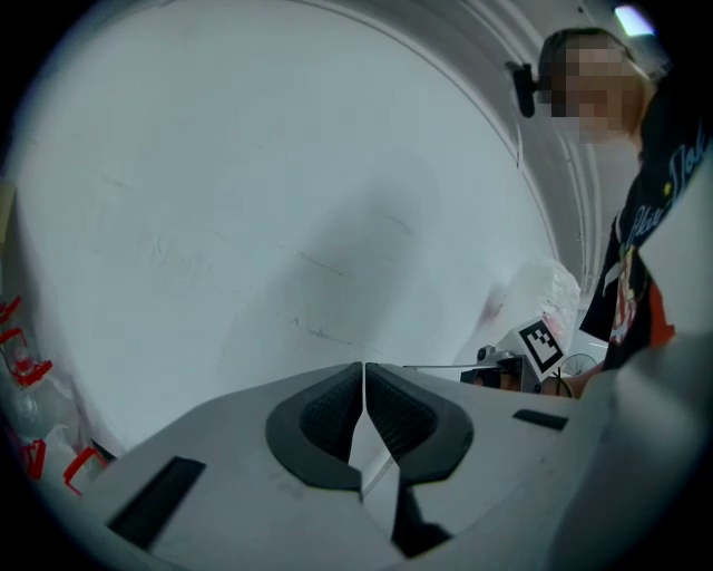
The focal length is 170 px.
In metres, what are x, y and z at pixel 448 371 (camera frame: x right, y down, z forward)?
(0.092, 0.089, 0.147)

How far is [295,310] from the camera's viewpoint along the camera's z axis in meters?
0.316

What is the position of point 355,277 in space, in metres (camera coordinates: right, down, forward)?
(-0.004, -0.016, 0.354)

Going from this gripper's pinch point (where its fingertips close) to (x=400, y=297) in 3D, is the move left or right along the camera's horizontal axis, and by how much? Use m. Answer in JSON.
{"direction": "right", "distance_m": 0.092}

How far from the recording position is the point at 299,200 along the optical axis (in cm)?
30.9

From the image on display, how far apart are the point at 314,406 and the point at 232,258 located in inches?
12.52

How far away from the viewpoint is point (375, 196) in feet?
1.193

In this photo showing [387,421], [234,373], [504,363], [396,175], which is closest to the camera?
[387,421]

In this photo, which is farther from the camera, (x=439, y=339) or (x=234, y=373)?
(x=439, y=339)

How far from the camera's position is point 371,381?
9.8 cm

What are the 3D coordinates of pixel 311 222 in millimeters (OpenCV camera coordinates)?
(-93, -125, 320)

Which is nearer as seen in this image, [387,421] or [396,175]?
[387,421]

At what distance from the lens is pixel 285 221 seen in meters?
0.304

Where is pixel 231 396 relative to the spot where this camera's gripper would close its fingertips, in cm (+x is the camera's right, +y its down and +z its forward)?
(-6.5, -0.2, -5.3)

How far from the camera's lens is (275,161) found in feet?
0.943

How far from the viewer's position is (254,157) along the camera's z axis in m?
0.275

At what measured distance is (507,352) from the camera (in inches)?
5.41

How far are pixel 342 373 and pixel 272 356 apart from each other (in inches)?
11.02

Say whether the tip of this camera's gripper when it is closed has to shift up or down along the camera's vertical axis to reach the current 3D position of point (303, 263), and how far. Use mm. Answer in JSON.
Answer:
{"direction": "up", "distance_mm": 94}

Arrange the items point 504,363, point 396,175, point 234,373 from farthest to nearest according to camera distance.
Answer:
point 396,175, point 234,373, point 504,363

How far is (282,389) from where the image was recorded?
6.9 centimetres

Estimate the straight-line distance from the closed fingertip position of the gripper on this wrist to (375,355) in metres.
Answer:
0.288

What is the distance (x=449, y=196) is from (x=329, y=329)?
49.1cm

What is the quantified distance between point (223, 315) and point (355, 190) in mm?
379

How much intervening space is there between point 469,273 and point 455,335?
0.619 ft

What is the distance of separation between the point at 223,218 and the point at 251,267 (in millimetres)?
116

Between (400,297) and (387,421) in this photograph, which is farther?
(400,297)
